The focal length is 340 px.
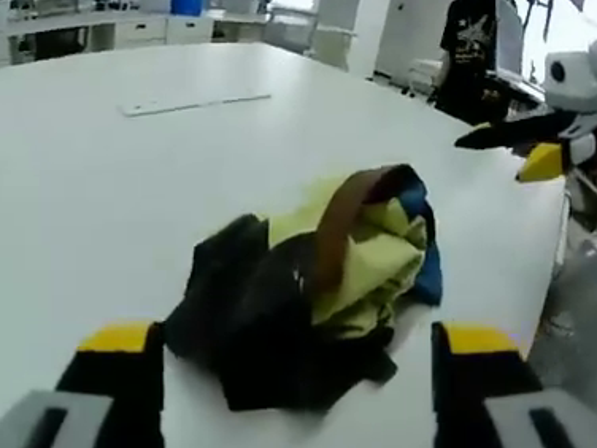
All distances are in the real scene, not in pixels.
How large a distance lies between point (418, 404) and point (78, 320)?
231 mm

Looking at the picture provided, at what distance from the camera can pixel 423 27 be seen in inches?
165.67

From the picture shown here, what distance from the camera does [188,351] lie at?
18.4cm

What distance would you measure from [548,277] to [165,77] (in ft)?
2.52

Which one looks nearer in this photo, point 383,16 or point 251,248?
point 251,248

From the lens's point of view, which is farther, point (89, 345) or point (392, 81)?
point (392, 81)

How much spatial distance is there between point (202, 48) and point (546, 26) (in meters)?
1.73

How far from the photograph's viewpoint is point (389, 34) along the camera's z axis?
458.0 centimetres

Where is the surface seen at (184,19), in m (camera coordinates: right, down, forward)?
(-0.845, -1.481, 2.031)

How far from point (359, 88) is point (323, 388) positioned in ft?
2.62

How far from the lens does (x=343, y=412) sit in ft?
0.59

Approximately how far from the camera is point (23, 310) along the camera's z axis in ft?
0.57

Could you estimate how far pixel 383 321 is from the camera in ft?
0.71

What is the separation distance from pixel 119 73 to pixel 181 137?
38.3cm

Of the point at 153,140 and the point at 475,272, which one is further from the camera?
the point at 153,140

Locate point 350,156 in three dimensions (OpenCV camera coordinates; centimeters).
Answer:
(7.3, -9.5, 46.3)

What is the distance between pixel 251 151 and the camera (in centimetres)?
42.2

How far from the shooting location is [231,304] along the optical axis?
0.628ft

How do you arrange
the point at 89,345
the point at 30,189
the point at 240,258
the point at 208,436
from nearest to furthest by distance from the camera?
the point at 89,345, the point at 208,436, the point at 240,258, the point at 30,189

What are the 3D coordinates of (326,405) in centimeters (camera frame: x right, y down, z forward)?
(1.7, 11.1, 18.1)

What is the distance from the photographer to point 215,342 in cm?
17.6

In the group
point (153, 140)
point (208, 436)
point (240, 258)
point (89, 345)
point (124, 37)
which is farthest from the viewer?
point (124, 37)

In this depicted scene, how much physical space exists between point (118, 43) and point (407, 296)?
2.39m
